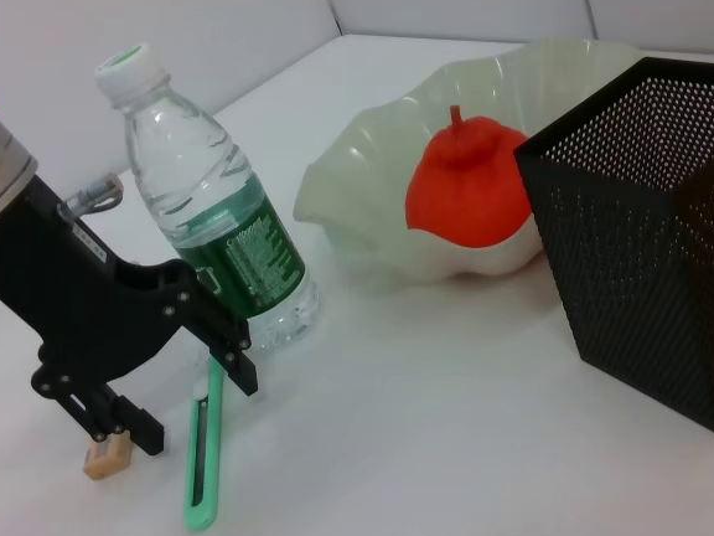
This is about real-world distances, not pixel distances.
What's the spatial distance between the spot at pixel (x=671, y=452) and the spot at pixel (x=687, y=510)?
1.0 inches
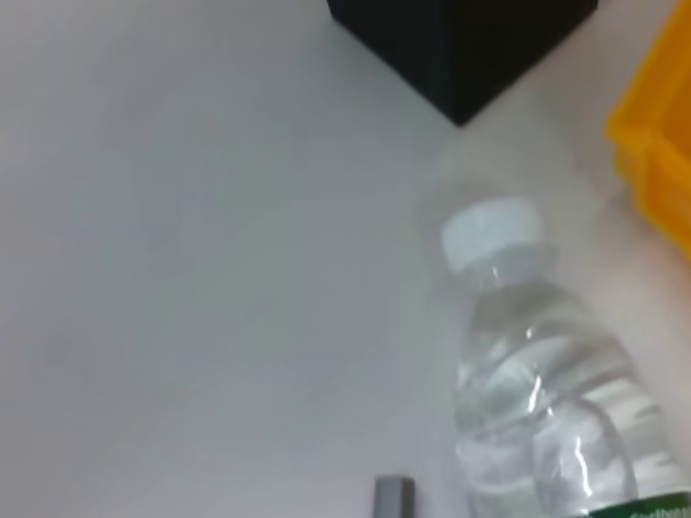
What's the spatial distance between the spot at pixel (x=79, y=5) and the spot at pixel (x=38, y=133)?
2.2 inches
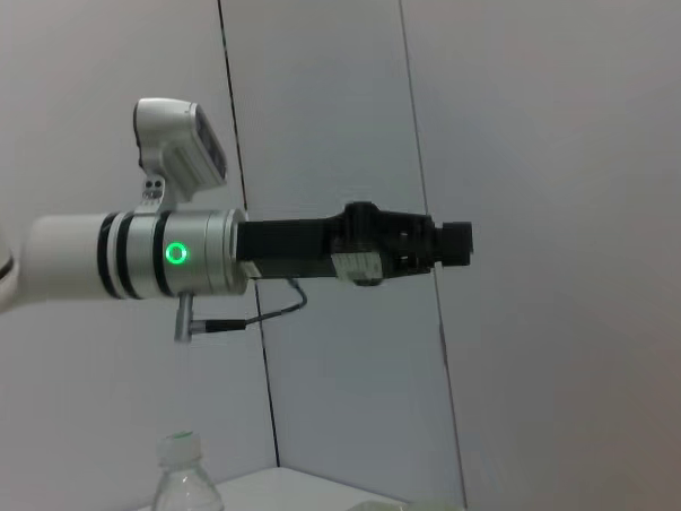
What's the spatial distance between the spot at pixel (x=511, y=370) and the spot at pixel (x=452, y=199)?
7.3 inches
